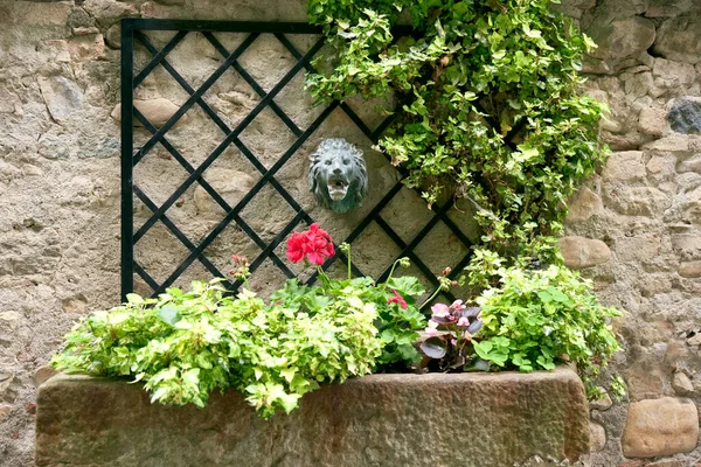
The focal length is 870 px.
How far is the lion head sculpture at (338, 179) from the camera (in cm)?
314.1
